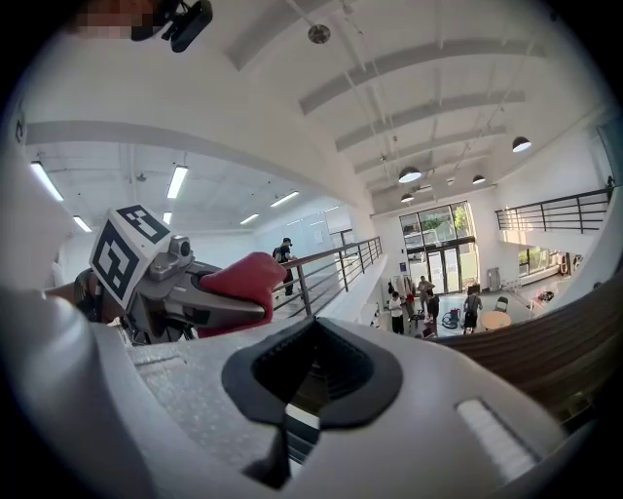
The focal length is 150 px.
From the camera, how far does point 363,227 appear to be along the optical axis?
17.181 feet

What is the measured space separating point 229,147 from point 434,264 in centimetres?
811.7

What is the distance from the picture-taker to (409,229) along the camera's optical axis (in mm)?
6284

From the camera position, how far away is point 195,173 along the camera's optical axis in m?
2.88

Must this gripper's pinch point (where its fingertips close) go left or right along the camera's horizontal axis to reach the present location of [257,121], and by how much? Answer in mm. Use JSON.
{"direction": "left", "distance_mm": 672}

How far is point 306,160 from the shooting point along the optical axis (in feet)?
6.80

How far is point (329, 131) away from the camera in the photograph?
113.33 inches

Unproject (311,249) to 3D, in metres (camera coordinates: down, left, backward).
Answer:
(0.108, 0.164, -5.242)

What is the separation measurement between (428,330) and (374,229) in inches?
190.96

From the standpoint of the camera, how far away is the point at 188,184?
3.16 m

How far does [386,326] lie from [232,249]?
7.10 meters

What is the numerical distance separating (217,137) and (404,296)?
791.0 centimetres

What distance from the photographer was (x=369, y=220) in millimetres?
6262

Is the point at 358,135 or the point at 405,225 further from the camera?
the point at 405,225

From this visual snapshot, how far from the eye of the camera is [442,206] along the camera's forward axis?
17.913 ft

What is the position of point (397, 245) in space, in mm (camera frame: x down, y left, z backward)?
(-42, -3862, -6487)

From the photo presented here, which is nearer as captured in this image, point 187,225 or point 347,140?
point 347,140

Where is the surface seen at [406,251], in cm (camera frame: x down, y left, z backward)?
(28.1, -424.6, -632.1)

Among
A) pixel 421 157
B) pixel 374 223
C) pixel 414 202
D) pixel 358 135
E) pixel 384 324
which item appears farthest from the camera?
pixel 374 223

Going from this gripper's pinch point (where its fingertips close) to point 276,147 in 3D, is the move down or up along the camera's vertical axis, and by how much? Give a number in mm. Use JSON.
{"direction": "up", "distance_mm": 1244}

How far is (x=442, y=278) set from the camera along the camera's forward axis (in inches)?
222.04

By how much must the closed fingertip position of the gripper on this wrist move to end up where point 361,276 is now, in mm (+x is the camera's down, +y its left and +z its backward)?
(710, -1141, -3460)

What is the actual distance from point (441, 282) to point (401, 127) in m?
6.75

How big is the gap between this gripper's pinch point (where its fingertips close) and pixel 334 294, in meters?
2.48

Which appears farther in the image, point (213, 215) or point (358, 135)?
point (213, 215)

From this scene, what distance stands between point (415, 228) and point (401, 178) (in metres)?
4.51

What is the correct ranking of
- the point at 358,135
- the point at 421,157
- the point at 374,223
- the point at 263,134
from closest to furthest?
1. the point at 263,134
2. the point at 358,135
3. the point at 421,157
4. the point at 374,223
